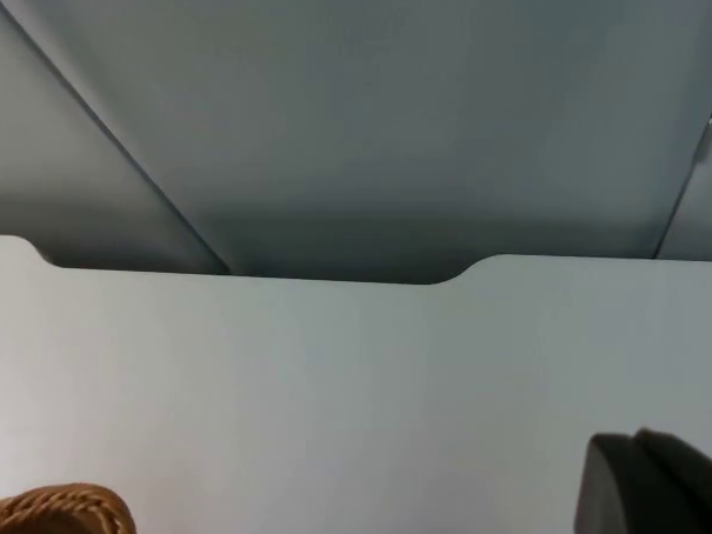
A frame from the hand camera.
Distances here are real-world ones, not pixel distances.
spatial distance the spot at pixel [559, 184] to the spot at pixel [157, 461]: 369 mm.
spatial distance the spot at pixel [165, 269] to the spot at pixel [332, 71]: 393 mm.
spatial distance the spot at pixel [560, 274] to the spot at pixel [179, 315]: 315 mm.
